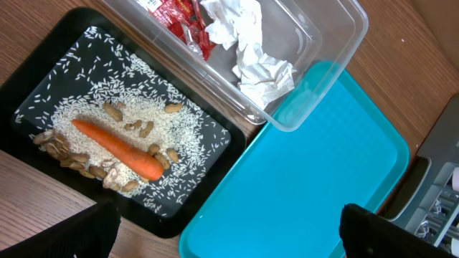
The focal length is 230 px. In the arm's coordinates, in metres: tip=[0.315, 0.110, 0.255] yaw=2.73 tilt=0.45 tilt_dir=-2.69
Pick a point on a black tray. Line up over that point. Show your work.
Black tray: pixel (82, 18)
Spot straight below the gripper: (176, 132)
Gap right in the image ≈ -0.112 m
Gap up in the image ≈ 0.144 m
Image right, in the arm's axes = (cos(yaw), sin(yaw)) = (cos(2.73), sin(2.73)) = (-0.916, 0.400)
Image up, in the arm's axes = (-sin(yaw), cos(yaw)) = (-0.400, -0.916)
Move = gap right * image right + gap up * image up = -0.112 * (-0.916, 0.400) + 0.144 * (-0.400, -0.916) = (0.045, -0.177) m
Goal = tip + move = (0.315, 0.110) + (0.045, -0.177) = (0.360, -0.067) m
Length of the move = sqrt(0.045^2 + (-0.177)^2) = 0.183 m
Already lined up (within 0.02 m)? 0.183 >= 0.02, so no
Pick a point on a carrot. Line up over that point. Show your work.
Carrot: pixel (140, 162)
Spot straight below the gripper: (176, 132)
Gap right in the image ≈ -0.050 m
Gap up in the image ≈ -0.036 m
Image right, in the arm's axes = (cos(yaw), sin(yaw)) = (cos(2.73), sin(2.73)) = (-0.916, 0.400)
Image up, in the arm's axes = (-sin(yaw), cos(yaw)) = (-0.400, -0.916)
Move = gap right * image right + gap up * image up = -0.050 * (-0.916, 0.400) + (-0.036) * (-0.400, -0.916) = (0.060, 0.013) m
Goal = tip + move = (0.315, 0.110) + (0.060, 0.013) = (0.375, 0.123) m
Length of the move = sqrt(0.060^2 + 0.013^2) = 0.061 m
Already lined up (within 0.02 m)? 0.061 >= 0.02, so no
